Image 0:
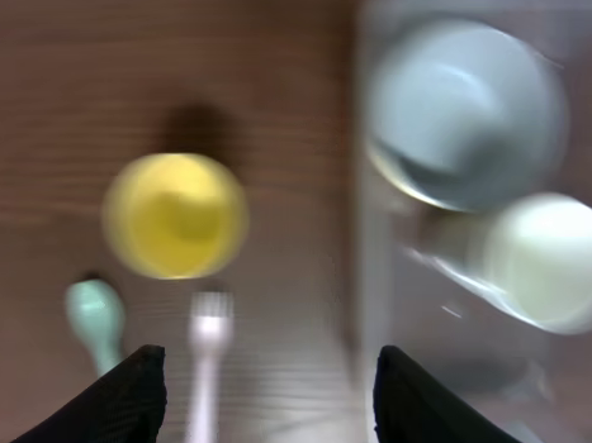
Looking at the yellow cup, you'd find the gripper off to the right in this shot.
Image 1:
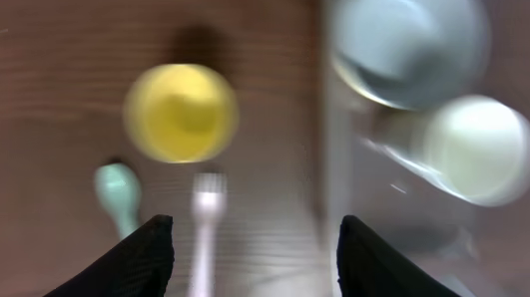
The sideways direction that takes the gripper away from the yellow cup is right.
